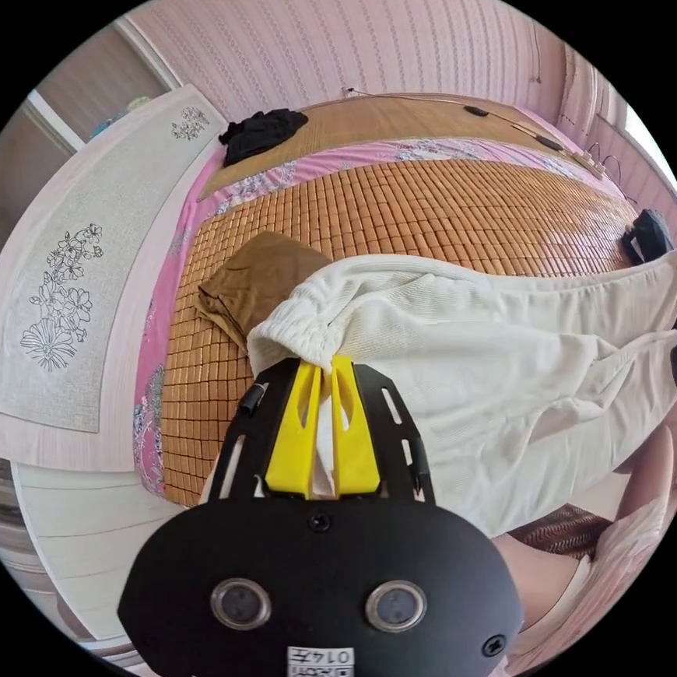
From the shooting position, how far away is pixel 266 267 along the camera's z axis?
42.2 centimetres

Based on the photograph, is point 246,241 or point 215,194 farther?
point 215,194

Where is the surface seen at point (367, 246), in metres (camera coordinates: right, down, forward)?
(0.060, -0.186, 0.420)

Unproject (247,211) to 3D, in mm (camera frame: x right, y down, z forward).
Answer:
(-264, -383, 555)

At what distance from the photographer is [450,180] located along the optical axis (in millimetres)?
453

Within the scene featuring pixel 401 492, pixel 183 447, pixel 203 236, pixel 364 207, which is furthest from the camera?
pixel 203 236

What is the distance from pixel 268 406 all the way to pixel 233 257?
0.463 metres

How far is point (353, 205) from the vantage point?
1.547ft

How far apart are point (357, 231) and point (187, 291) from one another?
0.458m

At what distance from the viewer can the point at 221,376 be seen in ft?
1.278

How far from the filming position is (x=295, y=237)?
46.8 cm

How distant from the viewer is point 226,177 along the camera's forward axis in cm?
70.2

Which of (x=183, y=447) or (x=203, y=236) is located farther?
(x=203, y=236)

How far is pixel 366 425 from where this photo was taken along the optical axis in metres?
0.078

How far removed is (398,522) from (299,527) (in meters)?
0.025

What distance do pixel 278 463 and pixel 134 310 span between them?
0.724 m

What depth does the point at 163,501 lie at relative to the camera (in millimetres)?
326

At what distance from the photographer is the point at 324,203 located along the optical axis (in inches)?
19.38

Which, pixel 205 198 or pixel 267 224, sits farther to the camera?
pixel 205 198

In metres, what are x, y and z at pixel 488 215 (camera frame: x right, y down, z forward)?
(0.352, -0.291, 0.397)

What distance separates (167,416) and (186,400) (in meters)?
0.077

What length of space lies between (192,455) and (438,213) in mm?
742

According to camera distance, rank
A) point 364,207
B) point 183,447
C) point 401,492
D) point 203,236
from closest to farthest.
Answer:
point 401,492 → point 183,447 → point 364,207 → point 203,236
